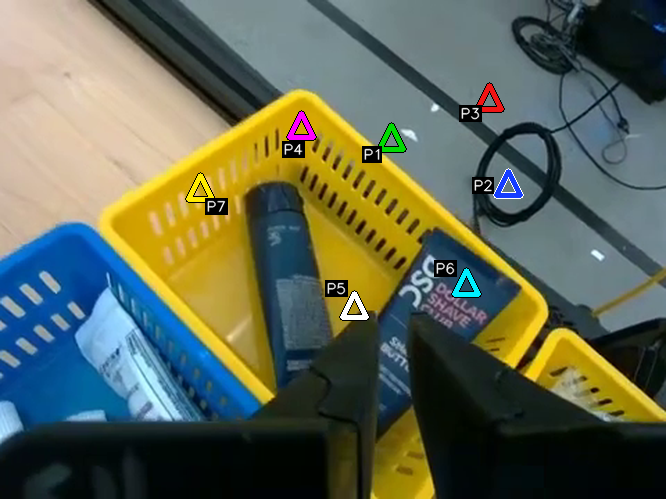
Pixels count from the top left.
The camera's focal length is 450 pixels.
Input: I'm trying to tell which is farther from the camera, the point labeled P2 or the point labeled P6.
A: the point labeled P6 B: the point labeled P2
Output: B
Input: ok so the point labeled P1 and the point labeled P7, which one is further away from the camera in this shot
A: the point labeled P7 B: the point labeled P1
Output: B
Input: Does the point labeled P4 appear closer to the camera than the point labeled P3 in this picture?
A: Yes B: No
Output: A
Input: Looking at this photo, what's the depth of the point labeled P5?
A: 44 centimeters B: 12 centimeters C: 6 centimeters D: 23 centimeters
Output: D
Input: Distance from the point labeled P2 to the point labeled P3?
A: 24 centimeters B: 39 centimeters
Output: B
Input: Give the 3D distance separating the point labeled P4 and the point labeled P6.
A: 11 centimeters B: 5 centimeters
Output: A
